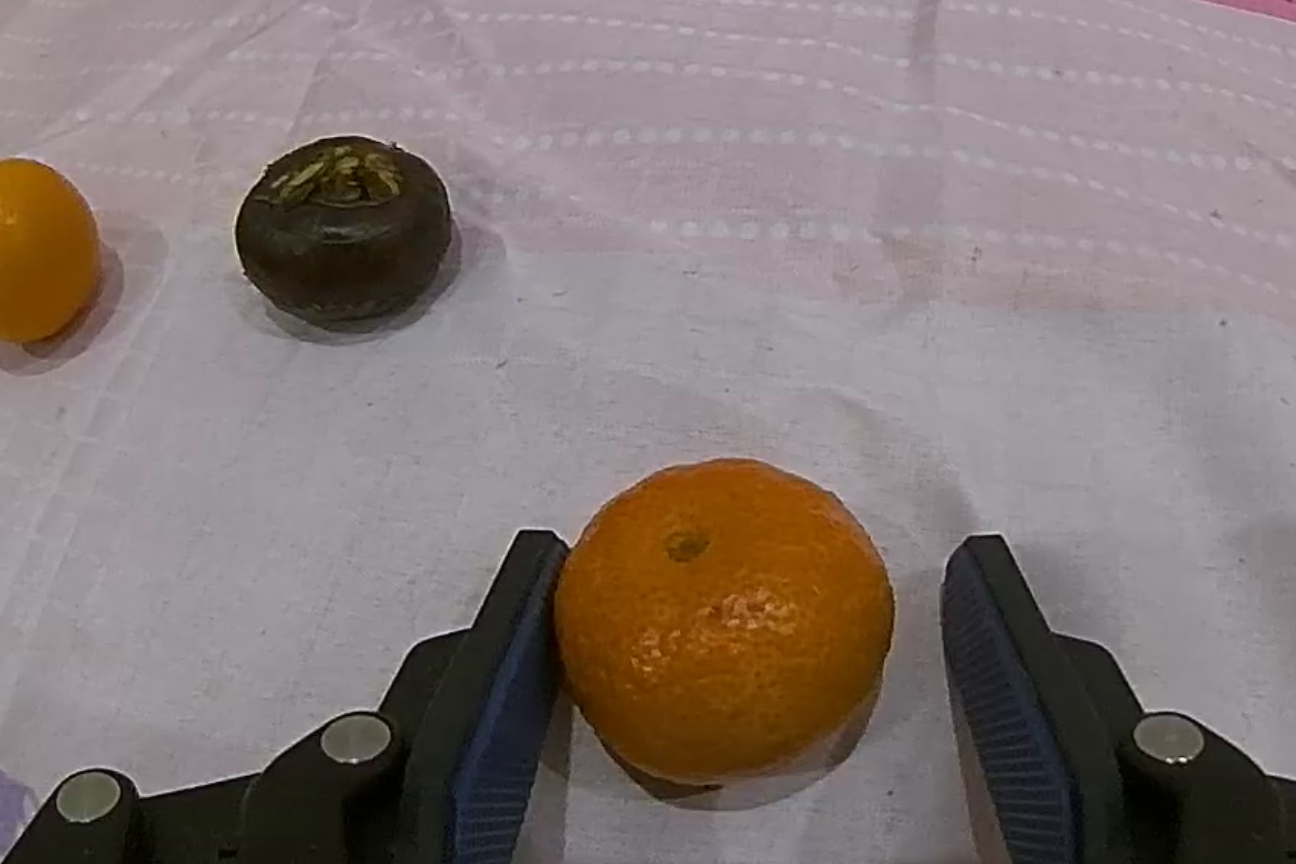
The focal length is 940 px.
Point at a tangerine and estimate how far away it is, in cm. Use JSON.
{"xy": [12, 246], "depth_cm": 13.0}
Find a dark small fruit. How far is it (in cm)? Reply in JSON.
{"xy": [343, 232], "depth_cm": 14.1}
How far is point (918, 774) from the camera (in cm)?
10.6
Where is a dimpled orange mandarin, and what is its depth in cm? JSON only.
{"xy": [724, 610], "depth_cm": 9.3}
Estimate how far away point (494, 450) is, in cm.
13.7
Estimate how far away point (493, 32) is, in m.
0.21
